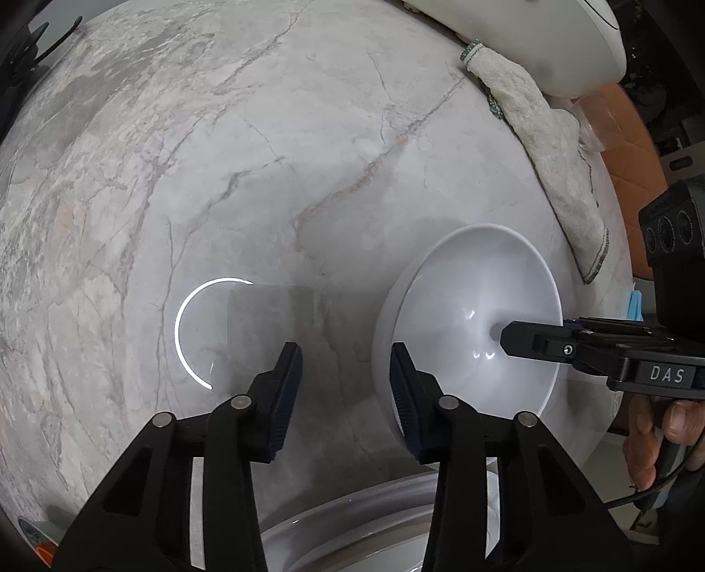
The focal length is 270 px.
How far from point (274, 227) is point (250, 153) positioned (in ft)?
0.155

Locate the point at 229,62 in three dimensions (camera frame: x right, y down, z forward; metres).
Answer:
(-0.083, -0.158, 0.134)

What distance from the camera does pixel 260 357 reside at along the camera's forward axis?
126 millimetres

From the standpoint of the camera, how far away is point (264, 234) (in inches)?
5.20

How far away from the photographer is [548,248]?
18.9 cm

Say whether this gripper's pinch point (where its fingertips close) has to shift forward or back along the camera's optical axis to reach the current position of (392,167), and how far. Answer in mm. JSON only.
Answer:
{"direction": "forward", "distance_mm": 24}

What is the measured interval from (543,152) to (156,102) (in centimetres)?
30.7

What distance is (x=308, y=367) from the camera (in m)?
0.131

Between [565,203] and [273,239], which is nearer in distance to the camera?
[273,239]

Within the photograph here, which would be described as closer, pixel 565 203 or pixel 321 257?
pixel 321 257

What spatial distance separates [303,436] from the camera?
0.417 feet

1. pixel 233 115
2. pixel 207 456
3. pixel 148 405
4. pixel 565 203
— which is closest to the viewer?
pixel 207 456

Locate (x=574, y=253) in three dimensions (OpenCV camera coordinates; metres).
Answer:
(0.225, -0.031, 0.199)

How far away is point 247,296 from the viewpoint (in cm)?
12.8

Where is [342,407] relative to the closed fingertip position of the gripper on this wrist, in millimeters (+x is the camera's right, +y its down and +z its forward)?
(-2, 29, 3)

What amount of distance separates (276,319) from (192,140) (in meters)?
0.115

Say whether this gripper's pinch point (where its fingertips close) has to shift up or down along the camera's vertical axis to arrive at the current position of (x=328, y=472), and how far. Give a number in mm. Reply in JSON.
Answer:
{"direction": "down", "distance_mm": 71}

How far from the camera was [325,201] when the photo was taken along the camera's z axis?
0.465 feet

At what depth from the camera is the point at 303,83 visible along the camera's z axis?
5.74 inches

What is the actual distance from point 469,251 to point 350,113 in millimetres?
113

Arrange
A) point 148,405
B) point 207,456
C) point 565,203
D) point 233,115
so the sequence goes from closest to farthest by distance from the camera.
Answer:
point 207,456 → point 148,405 → point 233,115 → point 565,203

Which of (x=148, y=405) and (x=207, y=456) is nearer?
(x=207, y=456)

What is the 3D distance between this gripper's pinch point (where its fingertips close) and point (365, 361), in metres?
0.014

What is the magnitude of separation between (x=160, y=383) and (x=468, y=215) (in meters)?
0.209

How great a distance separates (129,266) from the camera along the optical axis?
0.366 ft

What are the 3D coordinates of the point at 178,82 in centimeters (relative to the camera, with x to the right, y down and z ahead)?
(-11.6, -14.0, 12.3)

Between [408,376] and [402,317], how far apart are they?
54 mm
